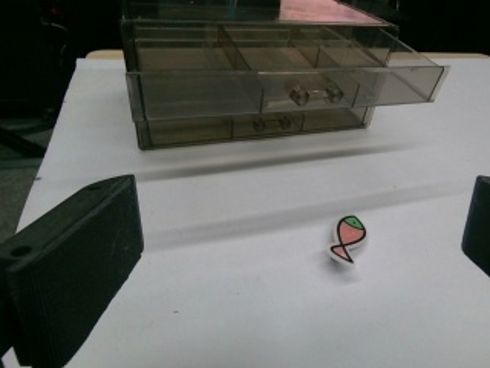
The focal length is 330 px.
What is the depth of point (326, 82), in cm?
22.1
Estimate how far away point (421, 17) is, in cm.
148.7
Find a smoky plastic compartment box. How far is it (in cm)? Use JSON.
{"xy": [333, 57], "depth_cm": 28.8}
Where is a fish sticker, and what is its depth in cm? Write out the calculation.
Position in the image: (351, 230)
Edges: (335, 233), (359, 245)
Span in the image = √((359 - 335)² + (245 - 233)²) = 27 px
True span ≈ 1.8 cm
Distance = focal length · true span / span in the image = 330 · 1.8 / 27 = 22.0 cm
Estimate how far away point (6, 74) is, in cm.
135.3
